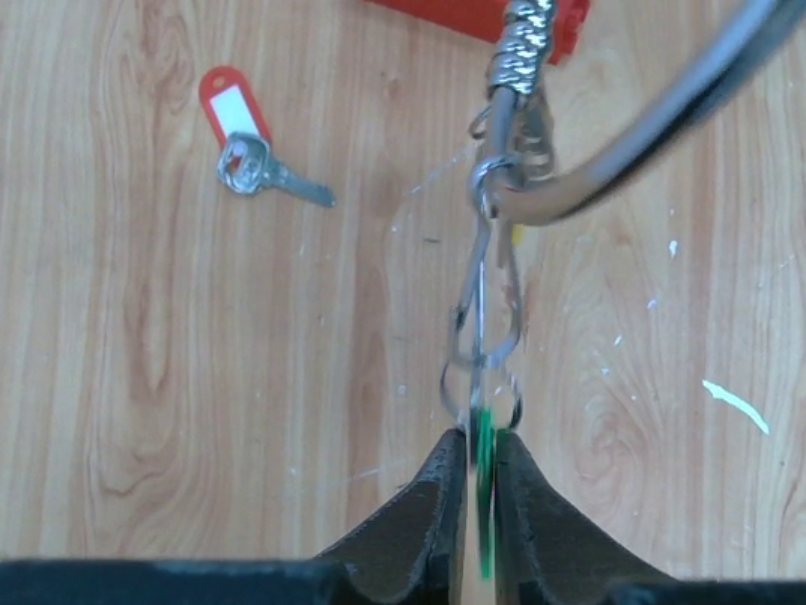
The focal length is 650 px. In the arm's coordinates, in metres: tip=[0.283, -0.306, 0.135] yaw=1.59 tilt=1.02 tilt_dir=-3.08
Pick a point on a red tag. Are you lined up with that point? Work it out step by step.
Red tag: pixel (229, 104)
Spot straight below the gripper: (501, 445)
Gap right in the picture ≈ -0.120 m
Gap up in the picture ≈ 0.147 m
Picture right, in the arm's axes = (cos(yaw), sin(yaw)) = (cos(1.59), sin(1.59)) = (-0.019, 1.000)
Picture up, in the arm's axes = (-sin(yaw), cos(yaw)) = (-1.000, -0.019)
Move = gap right × picture right + gap up × picture up = -0.120 × (-0.019, 1.000) + 0.147 × (-1.000, -0.019) = (-0.145, -0.123) m
New position = tip + move = (0.283, -0.306) + (-0.145, -0.123) = (0.138, -0.429) m
Length of the move = √((-0.145)² + (-0.123)²) = 0.190 m
Lined up (within 0.02 m)? 0.190 ≥ 0.02, so no
